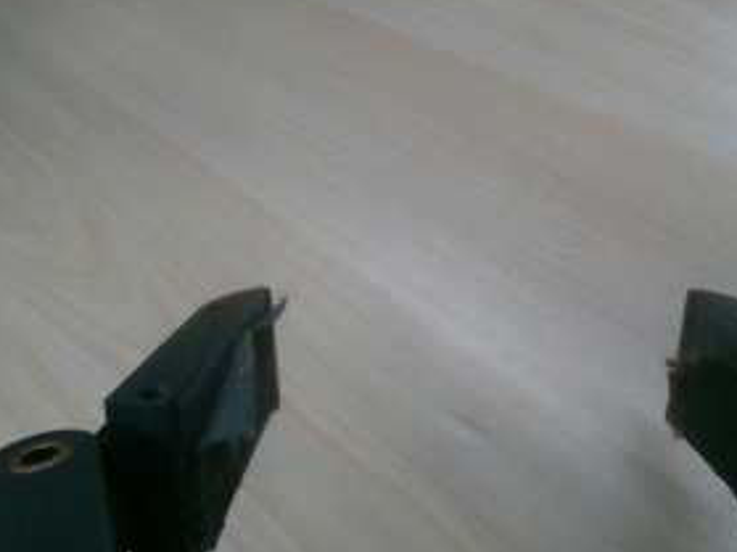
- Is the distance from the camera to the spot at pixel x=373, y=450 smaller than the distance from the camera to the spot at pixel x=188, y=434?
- No.
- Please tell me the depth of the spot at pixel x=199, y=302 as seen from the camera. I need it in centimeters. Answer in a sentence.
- From the viewpoint of this photo, the spot at pixel x=199, y=302 is 16.7 cm away.
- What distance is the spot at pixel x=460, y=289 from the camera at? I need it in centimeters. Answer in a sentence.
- As far as I can tell, the spot at pixel x=460, y=289 is 14.7 cm from the camera.
